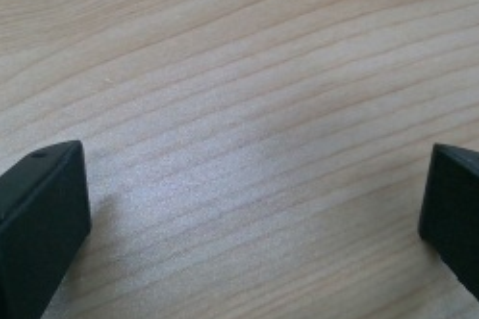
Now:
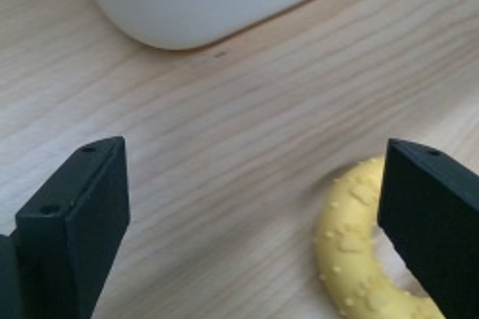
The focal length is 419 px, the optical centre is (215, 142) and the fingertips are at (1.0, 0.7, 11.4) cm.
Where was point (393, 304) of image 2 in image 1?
out of view
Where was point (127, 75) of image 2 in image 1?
out of view
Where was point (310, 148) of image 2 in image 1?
out of view
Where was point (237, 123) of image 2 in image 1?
[472, 55]
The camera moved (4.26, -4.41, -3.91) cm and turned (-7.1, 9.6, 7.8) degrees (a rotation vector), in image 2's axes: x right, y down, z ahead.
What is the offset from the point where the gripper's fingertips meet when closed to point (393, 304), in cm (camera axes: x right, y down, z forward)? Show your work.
Match in image 1: out of view, so can't triangulate
Estimated depth ≈ 13.3 cm
Right of the camera = (x - centre x) * depth / focal length = (393 - 215) * 13.3 / 419 = 5.7 cm
Down from the camera = (y - centre y) * depth / focal length = (304 - 142) * 13.3 / 419 = 5.1 cm
Offset = (right, down, depth) - fingertips = (5.7, 5.1, 13.3) - (1.0, 0.7, 11.4) = (4.7, 4.4, 1.9) cm
Would the fingertips close on that exact spot? no
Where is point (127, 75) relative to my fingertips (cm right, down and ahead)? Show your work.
Match in image 1: out of view, so can't triangulate
Estimated depth ≈ 17.6 cm
Right of the camera = (x - centre x) * depth / focal length = (127 - 215) * 17.6 / 419 = -3.7 cm
Down from the camera = (y - centre y) * depth / focal length = (75 - 142) * 17.6 / 419 = -2.8 cm
Offset = (right, down, depth) - fingertips = (-3.7, -2.8, 17.6) - (1.0, 0.7, 11.4) = (-4.7, -3.5, 6.2) cm
Would the fingertips close on that exact spot? no
